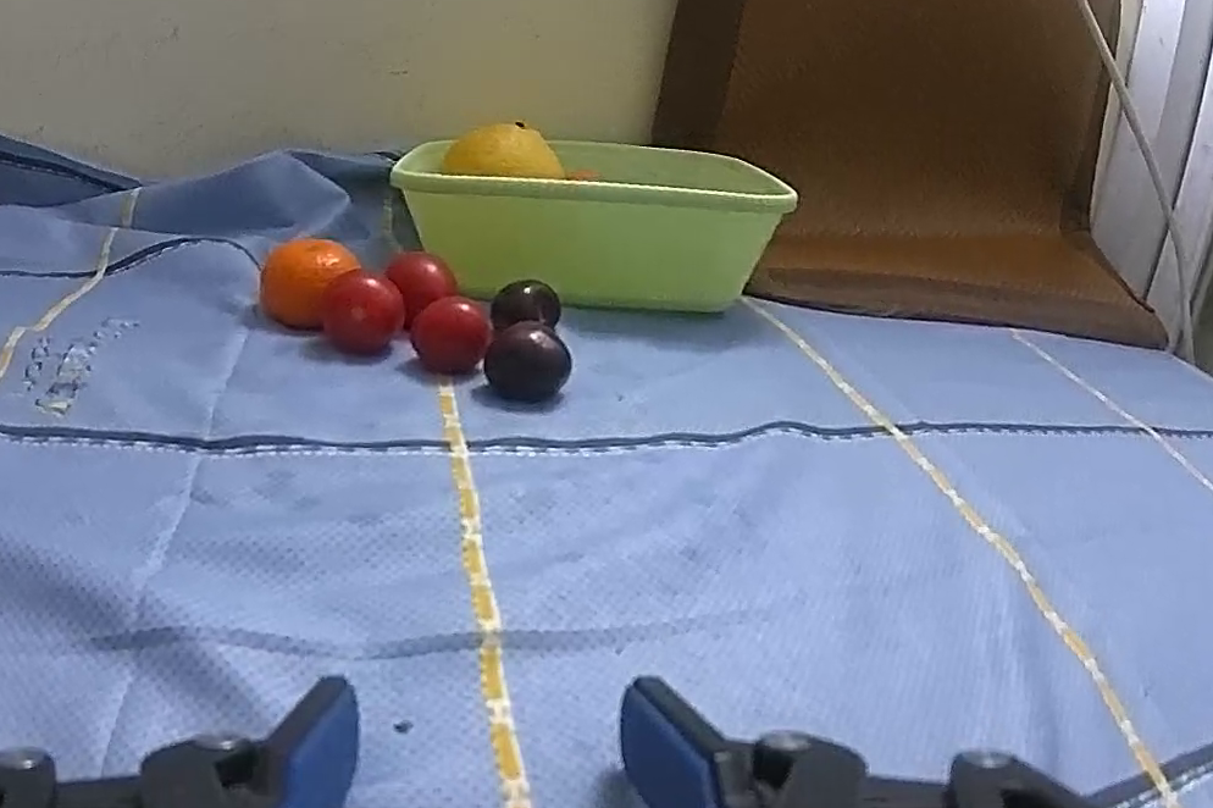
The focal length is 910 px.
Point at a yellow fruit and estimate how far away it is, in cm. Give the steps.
Position in the image: (497, 148)
Edge pixels: (451, 147), (555, 151)
Span in the image = √((555 - 451)² + (151 - 147)²) = 104 px
Real span ≈ 5.3 cm
Distance = focal length · real span / span in the image = 910 · 5.3 / 104 = 46.4 cm
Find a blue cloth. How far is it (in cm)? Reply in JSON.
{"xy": [172, 512], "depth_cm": 21.8}
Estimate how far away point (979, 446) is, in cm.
30.1
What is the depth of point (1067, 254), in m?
0.549
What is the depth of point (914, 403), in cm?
32.6
